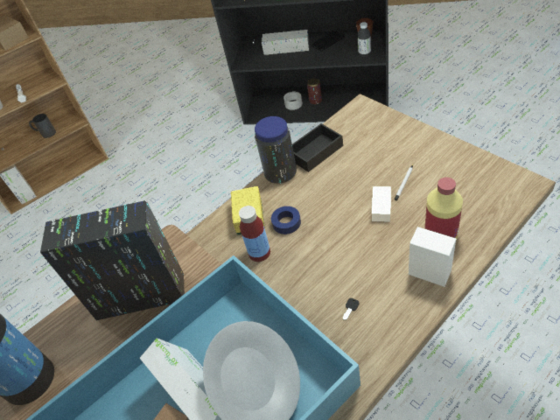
The camera is separated from the tray at pixel [316, 147] by 48 inches.
Along the camera's viewing axis, the bottle at pixel [444, 208] is 36 inches out.
Measured in 3D, the distance from the point at [401, 347] to the tray at pixel [316, 147] is 20 inches.
In camera coordinates, the plate at pixel [251, 374] has a depth of 32 inches.
